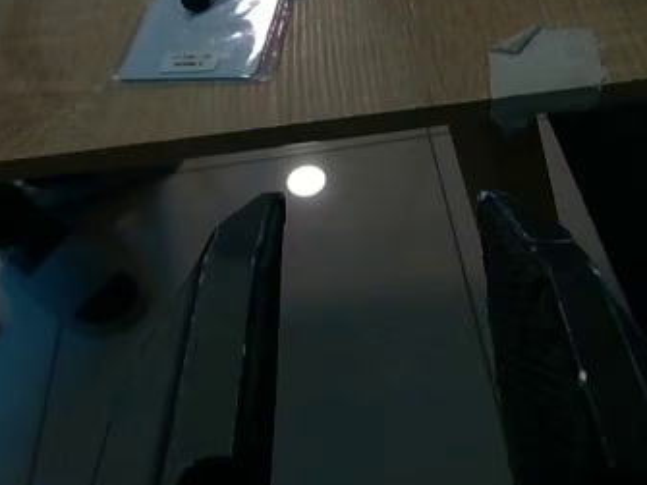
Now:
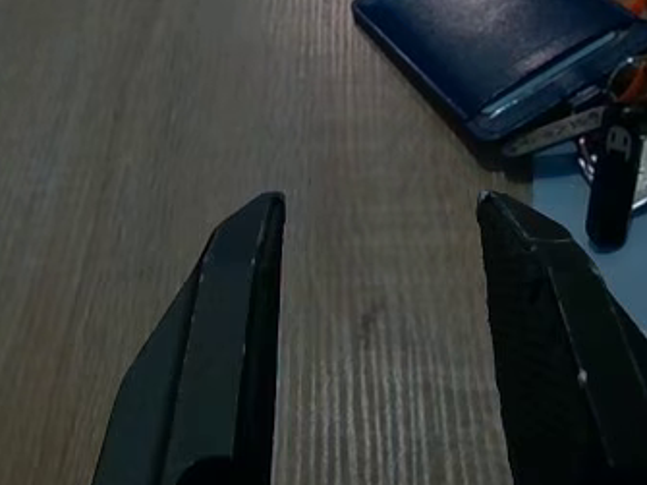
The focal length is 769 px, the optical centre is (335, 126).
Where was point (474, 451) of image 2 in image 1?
[58, 120]
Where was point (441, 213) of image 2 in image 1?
[93, 1]
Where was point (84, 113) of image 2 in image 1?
out of view
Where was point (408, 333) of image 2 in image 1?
[43, 65]
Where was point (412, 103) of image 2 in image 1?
out of view
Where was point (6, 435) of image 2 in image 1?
out of view
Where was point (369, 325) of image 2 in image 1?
[19, 63]
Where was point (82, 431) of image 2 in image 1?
out of view
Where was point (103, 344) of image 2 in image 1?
out of view
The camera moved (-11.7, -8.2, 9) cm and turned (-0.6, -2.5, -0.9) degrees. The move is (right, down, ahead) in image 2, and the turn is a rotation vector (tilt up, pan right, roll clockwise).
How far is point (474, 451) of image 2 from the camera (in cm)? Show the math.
Match in image 1: (58, 120)
Lens distortion: small
Without the rotation = (58, 120) rotated by (0.6, 2.5, 0.9) degrees = (95, 108)
Disparity in x = 95 - 474 = -379 px
Pixels from centre = 95 - 335 = -240 px
Depth = (focal length × move right - pixels from centre × move ahead) / disparity = (769 × (-11.7) - (-240) × 9) / (-379) = (-8997.3 - (-2160)) / (-379) = -6837.3 / (-379) = 18.0 cm
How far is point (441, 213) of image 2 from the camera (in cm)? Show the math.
Match in image 1: (93, 1)
Lens distortion: small
Without the rotation = (93, 1) rotated by (0.6, 2.5, 0.9) degrees = (131, -9)
Disparity in x = 131 - 441 = -310 px
Pixels from centre = 131 - 335 = -204 px
Depth = (focal length × move right - pixels from centre × move ahead) / disparity = (769 × (-11.7) - (-204) × 9) / (-310) = (-8997.3 - (-1836)) / (-310) = -7161.3 / (-310) = 23.1 cm
